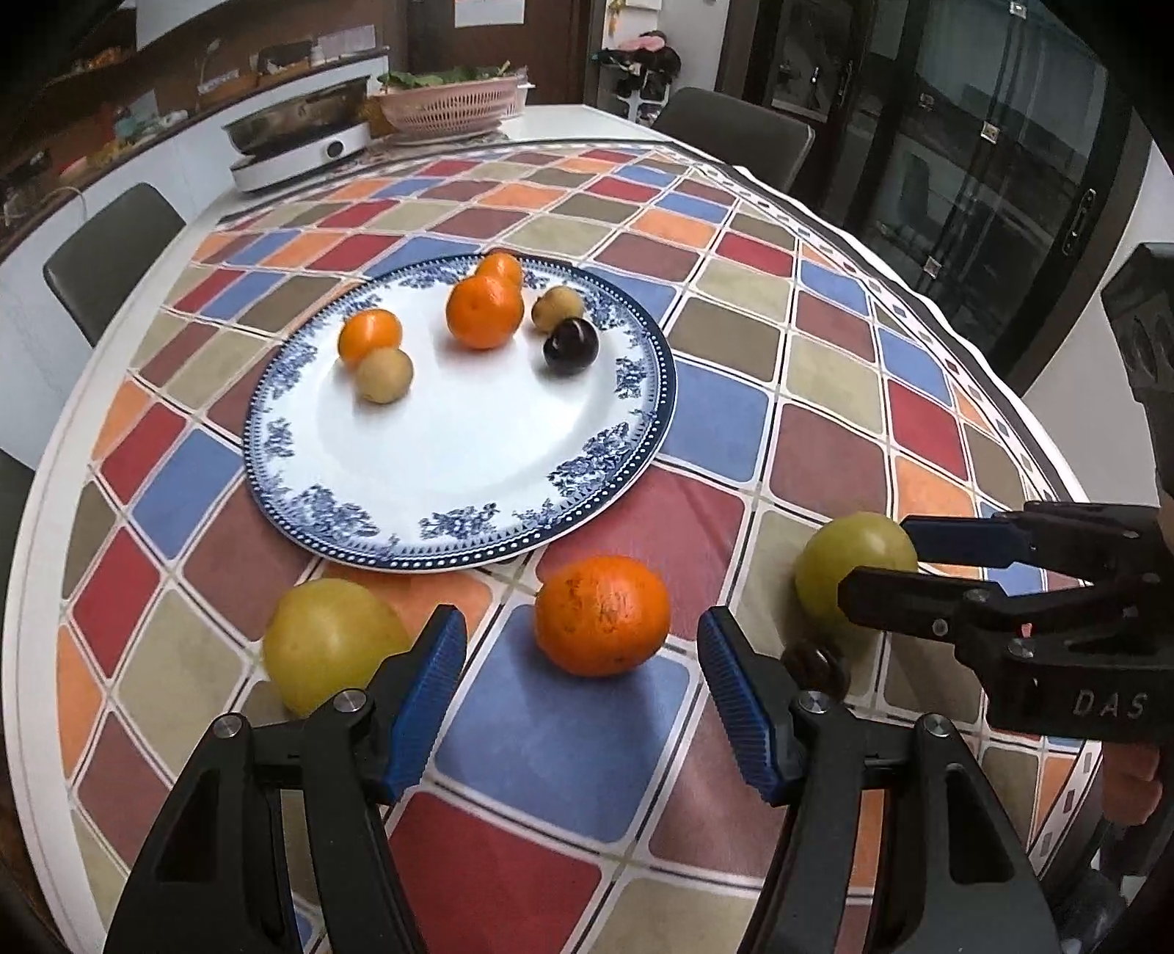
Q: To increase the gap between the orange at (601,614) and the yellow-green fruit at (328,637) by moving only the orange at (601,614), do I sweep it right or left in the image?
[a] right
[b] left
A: a
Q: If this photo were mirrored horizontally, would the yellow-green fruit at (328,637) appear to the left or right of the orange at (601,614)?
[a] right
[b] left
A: a
